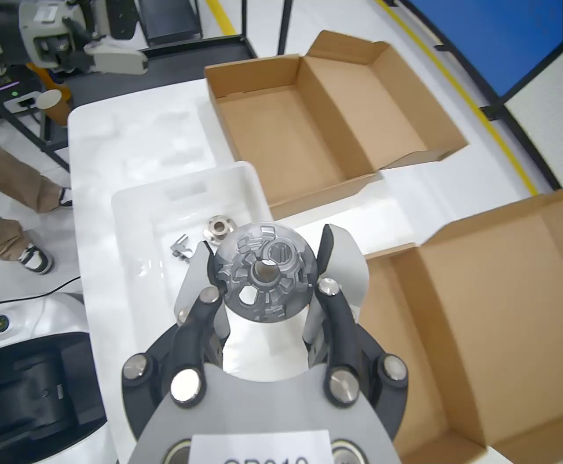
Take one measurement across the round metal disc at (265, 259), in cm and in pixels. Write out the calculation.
Physical size ≈ 5.3 cm
Edges: (261, 222), (272, 322)
Size in pixels = sqrt((272 - 261)^2 + (322 - 222)^2) = 101 px
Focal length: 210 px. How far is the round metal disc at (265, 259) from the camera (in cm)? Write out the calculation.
Distance from the camera = focal length * physical size / size in pixels = 210 * 5.3 / 101 = 11.0 cm
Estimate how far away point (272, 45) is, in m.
1.31
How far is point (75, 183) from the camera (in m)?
0.36
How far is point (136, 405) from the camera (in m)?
0.06
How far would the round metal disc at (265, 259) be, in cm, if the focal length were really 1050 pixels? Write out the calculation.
Distance from the camera = focal length * physical size / size in pixels = 1050 * 5.3 / 101 = 55.1 cm
